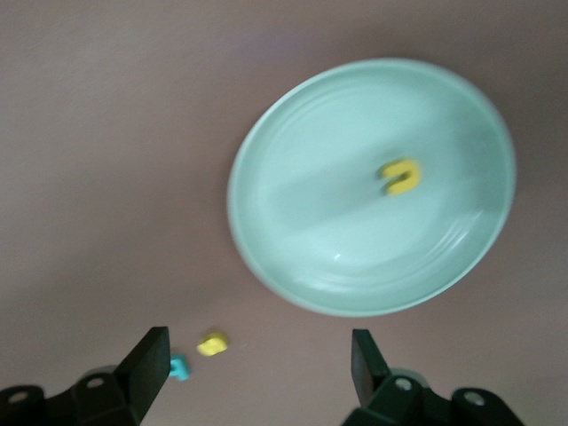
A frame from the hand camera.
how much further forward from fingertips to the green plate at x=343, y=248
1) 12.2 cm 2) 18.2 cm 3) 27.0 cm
1

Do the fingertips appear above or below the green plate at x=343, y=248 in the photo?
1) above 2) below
2

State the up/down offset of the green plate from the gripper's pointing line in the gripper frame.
1.8 cm up

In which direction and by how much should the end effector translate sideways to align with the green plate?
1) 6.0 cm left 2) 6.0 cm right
2

